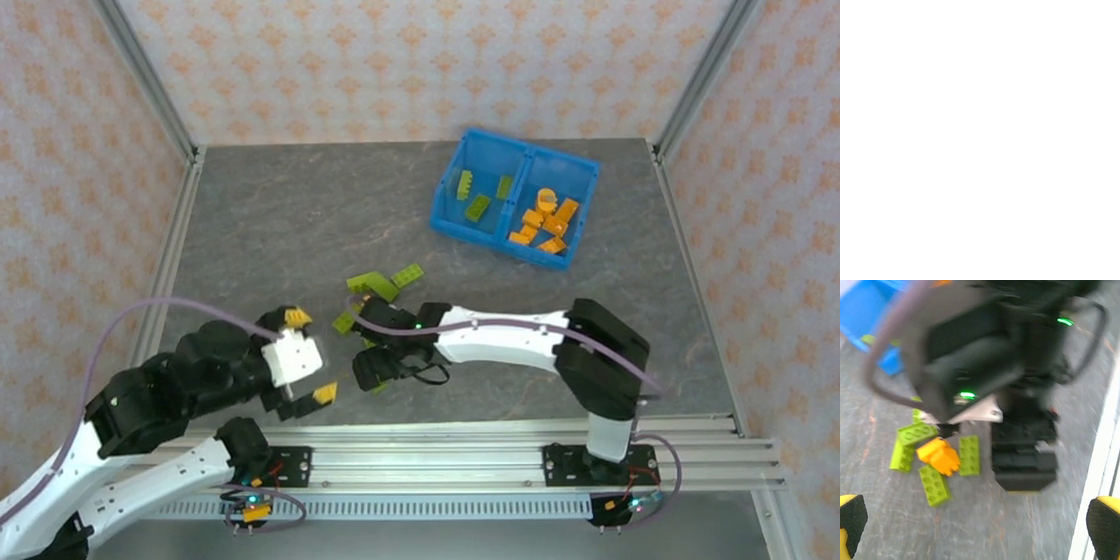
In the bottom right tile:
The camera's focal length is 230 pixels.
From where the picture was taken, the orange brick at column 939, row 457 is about 13.8 in away.
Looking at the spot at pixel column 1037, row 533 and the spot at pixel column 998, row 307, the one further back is the spot at pixel column 1037, row 533.
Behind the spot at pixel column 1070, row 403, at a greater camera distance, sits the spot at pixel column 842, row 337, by 11.9 in.
